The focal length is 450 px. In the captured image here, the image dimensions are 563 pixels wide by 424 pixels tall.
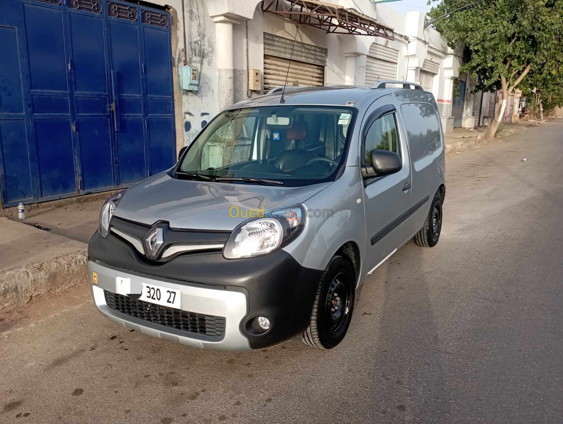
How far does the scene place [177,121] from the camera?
827cm

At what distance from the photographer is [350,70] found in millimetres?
13023

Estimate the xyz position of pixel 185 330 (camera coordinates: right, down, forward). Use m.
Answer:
(-0.55, 0.69, 2.63)

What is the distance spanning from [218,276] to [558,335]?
8.31 feet

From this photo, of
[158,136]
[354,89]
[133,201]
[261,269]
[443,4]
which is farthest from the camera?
[443,4]

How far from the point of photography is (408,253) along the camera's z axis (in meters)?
5.20

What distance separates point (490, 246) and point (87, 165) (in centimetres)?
571

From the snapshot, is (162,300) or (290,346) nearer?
(162,300)

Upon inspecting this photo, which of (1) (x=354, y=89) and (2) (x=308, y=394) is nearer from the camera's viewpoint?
(2) (x=308, y=394)

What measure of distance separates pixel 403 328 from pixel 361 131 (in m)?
1.52

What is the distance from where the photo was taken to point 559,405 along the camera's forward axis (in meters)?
2.48

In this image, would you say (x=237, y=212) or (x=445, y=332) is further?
(x=445, y=332)

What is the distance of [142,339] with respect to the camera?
10.7ft

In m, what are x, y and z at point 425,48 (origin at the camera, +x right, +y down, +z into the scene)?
(5.86, -6.63, 18.45)

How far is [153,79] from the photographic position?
772 centimetres

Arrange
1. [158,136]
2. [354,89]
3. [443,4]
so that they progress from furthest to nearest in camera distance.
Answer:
[443,4] > [158,136] > [354,89]

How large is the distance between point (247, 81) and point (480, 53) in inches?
500

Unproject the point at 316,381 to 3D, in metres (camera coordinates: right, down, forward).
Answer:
(0.21, 1.03, 2.74)

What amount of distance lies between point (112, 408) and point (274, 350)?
1.09 meters

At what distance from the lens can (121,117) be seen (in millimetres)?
7254

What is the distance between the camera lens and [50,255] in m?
4.22

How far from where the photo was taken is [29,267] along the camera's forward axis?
154 inches

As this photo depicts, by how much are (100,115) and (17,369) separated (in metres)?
4.83
